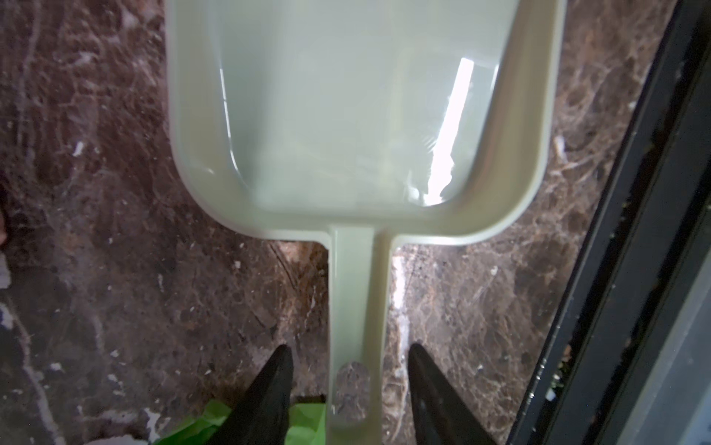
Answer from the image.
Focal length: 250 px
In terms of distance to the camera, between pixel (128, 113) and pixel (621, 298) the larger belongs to pixel (621, 298).
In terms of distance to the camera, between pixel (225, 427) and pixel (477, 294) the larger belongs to pixel (477, 294).
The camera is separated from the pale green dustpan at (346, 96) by 98 mm.
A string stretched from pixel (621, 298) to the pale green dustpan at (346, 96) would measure 156 mm.
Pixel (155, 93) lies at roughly 95 mm from the camera.
